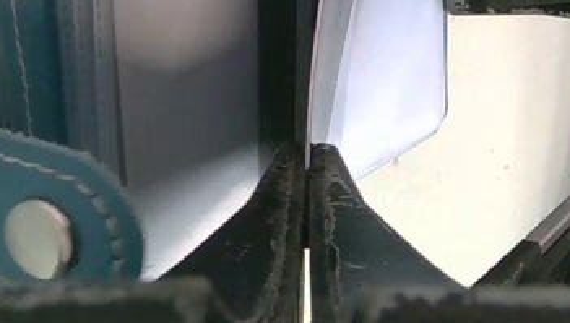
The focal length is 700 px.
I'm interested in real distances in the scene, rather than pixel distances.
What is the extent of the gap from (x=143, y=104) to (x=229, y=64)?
0.02m

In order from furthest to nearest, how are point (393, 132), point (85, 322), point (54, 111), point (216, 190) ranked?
1. point (393, 132)
2. point (216, 190)
3. point (54, 111)
4. point (85, 322)

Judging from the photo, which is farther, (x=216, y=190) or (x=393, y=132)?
(x=393, y=132)

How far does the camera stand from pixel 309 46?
0.15m

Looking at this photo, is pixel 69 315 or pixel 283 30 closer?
pixel 69 315

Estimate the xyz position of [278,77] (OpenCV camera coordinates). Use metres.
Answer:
(-0.001, -0.018, 0.150)

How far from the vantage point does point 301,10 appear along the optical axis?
0.488 ft

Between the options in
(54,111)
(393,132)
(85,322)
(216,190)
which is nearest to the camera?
(85,322)

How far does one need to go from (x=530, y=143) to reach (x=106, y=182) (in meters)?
0.32

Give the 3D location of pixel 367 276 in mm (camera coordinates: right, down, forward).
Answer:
(10, 13, 82)

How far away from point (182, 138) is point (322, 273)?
0.179 ft

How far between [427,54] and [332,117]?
0.178ft

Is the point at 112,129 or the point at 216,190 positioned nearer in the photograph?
the point at 112,129

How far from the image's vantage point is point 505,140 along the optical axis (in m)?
0.32

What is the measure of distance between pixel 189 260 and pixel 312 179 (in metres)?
0.04

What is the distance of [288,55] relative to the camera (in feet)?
0.49

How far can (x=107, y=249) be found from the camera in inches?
2.98

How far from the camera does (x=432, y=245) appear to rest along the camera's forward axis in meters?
0.28

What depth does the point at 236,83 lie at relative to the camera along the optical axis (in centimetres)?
13.9

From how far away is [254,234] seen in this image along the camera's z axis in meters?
0.10

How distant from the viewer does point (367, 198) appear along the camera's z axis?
228 millimetres

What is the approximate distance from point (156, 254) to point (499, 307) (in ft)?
0.35

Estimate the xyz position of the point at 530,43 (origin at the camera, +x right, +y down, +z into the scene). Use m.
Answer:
(0.114, -0.055, 0.316)
